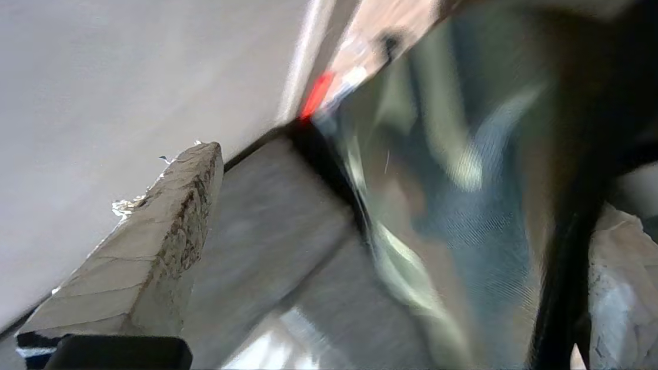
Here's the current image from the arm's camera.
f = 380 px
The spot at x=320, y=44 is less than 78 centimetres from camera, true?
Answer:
Yes.
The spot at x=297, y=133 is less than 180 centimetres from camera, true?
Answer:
Yes.
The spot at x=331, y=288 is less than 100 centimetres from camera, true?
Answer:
Yes.
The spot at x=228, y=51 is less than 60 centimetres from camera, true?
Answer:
Yes.
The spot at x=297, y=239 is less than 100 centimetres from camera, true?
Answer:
Yes.
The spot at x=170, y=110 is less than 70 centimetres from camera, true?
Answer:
Yes.
